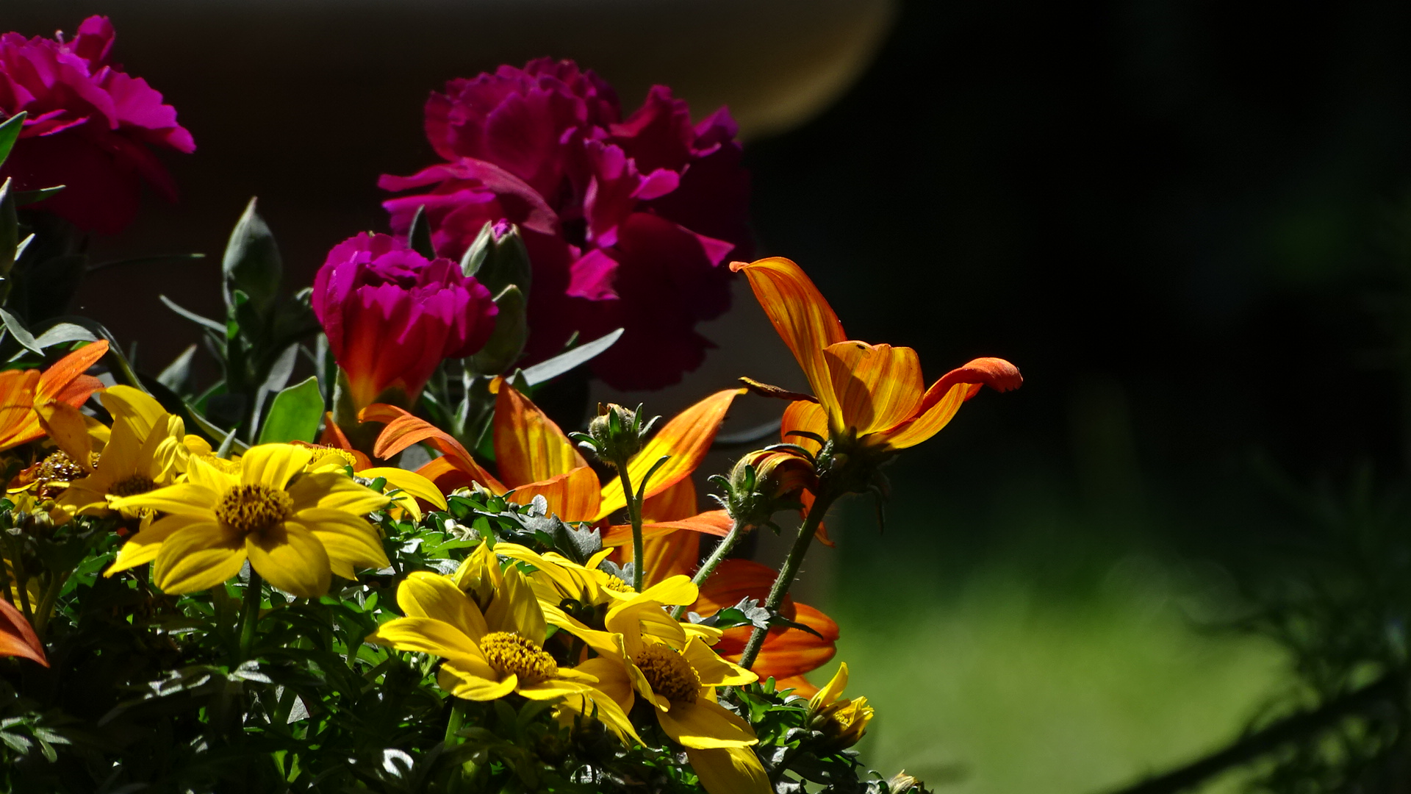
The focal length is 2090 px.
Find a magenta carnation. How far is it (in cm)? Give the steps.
Location: (591, 208)
Edge pixels: (433, 95), (727, 306)
Size in the image = √((727 - 433)² + (306 - 95)²) = 362 px
Actual size ≈ 5.9 cm
Depth = focal length × actual size / size in the image = 2090 × 5.9 / 362 = 34.1 cm
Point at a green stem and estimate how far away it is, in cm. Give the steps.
Location: (789, 571)
Edge pixels: (744, 667), (829, 489)
Size in the image = √((829 - 744)² + (667 - 489)²) = 197 px
Actual size ≈ 2.4 cm
Depth = focal length × actual size / size in the image = 2090 × 2.4 / 197 = 25.5 cm
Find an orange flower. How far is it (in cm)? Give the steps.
Location: (553, 455)
Edge pixels: (372, 452), (703, 455)
Size in the image = √((703 - 372)² + (455 - 452)²) = 331 px
Actual size ≈ 4.6 cm
Depth = focal length × actual size / size in the image = 2090 × 4.6 / 331 = 29.0 cm
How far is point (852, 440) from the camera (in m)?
0.262
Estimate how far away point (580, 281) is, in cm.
33.3
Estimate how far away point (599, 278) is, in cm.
33.0
